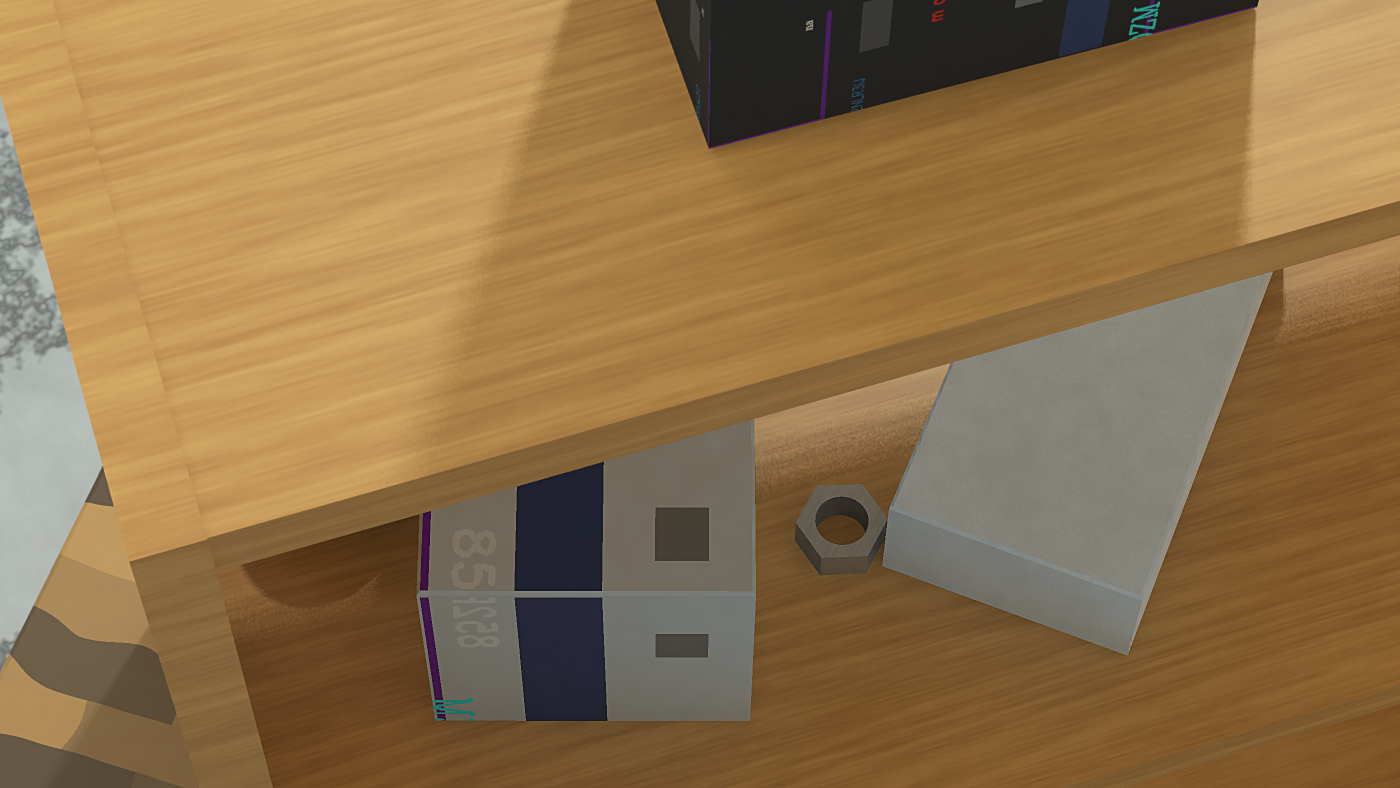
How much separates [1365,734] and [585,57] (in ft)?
1.82

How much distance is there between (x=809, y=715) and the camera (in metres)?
0.87

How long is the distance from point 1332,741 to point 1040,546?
1.030 feet

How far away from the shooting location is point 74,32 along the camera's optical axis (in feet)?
2.15

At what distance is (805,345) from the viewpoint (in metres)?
0.63

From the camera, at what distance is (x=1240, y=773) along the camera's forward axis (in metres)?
1.13

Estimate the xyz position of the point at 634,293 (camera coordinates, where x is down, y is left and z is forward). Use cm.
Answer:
(-1.7, 1.1, 63.2)

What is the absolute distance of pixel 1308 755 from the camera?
113.0cm

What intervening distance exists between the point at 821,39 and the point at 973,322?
5.5 cm

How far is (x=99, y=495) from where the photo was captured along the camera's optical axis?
1184mm

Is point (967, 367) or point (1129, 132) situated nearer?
point (1129, 132)

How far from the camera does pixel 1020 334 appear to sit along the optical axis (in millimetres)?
641

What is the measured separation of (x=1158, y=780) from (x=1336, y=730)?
0.193ft

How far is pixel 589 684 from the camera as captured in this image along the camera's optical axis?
84.4 cm

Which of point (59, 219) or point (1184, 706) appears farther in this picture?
point (1184, 706)

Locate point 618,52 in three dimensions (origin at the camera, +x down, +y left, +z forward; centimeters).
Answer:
(-6.1, 1.5, 65.5)
